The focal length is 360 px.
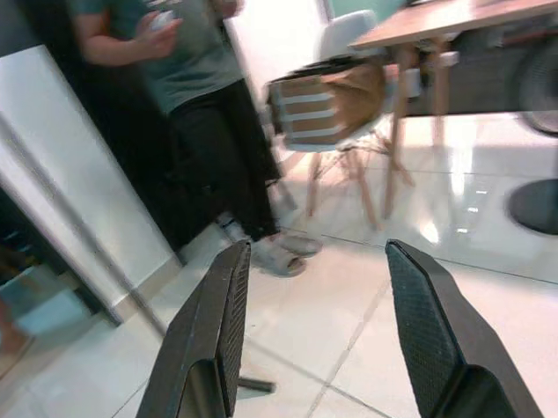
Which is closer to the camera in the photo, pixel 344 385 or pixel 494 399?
pixel 494 399

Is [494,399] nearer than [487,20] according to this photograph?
Yes

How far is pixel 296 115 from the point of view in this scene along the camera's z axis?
4.265 feet

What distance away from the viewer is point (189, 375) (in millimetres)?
67

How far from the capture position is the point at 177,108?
115.3cm

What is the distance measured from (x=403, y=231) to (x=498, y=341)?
139.8cm

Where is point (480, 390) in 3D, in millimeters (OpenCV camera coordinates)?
(38, 34, 68)

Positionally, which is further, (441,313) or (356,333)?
(356,333)

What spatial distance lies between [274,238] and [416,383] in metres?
1.396

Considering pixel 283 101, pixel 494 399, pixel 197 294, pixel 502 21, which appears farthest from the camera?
pixel 283 101

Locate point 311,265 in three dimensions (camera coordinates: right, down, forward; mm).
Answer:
(125, 219, 1412)

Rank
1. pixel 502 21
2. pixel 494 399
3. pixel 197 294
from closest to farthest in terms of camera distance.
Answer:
pixel 494 399 < pixel 197 294 < pixel 502 21

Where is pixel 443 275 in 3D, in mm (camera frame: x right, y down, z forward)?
(41, 16, 89)

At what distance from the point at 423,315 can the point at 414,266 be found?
13 millimetres

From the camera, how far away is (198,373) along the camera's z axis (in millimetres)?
68

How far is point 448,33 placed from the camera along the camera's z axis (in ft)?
3.294

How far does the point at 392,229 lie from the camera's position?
1.433m

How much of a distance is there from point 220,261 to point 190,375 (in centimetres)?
3.6

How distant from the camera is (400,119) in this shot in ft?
4.165

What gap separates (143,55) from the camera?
96.0 centimetres

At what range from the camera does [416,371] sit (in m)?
0.087
